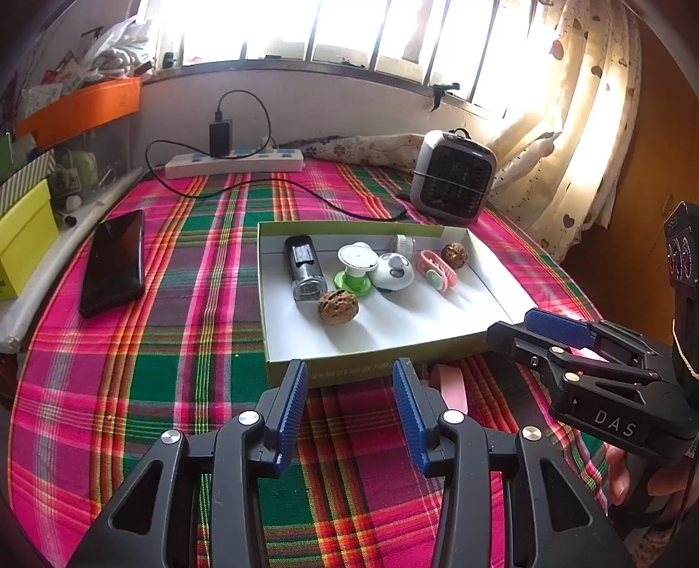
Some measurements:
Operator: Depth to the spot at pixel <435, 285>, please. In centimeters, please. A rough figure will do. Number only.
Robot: 25
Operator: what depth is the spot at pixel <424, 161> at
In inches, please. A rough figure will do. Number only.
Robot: 13
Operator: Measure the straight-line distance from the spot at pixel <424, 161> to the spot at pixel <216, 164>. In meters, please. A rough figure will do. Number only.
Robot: 0.34
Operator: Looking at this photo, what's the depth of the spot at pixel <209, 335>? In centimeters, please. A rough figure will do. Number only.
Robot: 17
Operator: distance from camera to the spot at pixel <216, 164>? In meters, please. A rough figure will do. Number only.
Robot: 0.38
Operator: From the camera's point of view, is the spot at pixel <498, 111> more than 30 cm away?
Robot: yes
